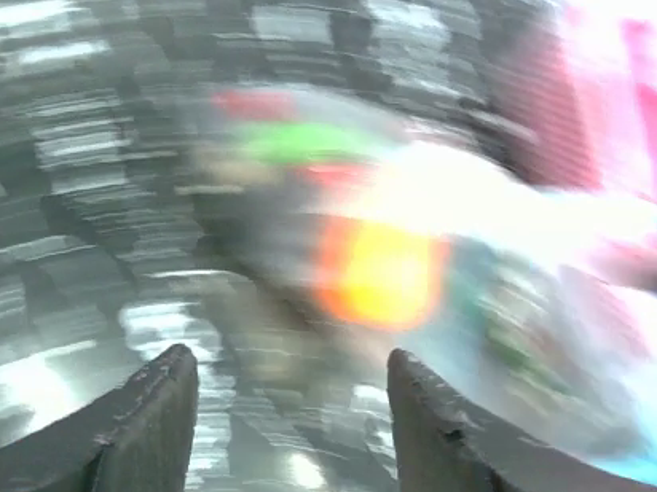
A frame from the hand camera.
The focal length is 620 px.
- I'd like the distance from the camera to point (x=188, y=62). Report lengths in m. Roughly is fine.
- About 0.41m
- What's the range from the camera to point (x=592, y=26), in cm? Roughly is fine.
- About 57cm
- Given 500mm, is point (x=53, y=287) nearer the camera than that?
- Yes
